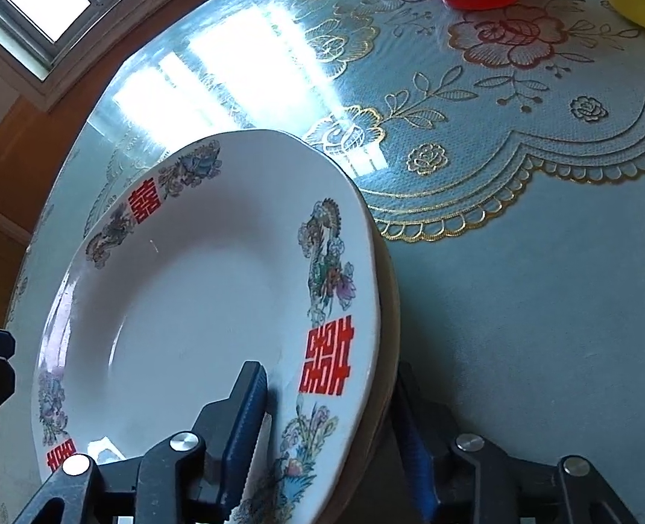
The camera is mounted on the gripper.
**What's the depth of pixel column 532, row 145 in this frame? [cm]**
15.8 cm from the camera.

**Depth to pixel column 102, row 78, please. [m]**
Roughly 1.277 m.

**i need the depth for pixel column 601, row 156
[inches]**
I'd say 5.4 in.

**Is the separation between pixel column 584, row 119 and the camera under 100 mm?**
No.

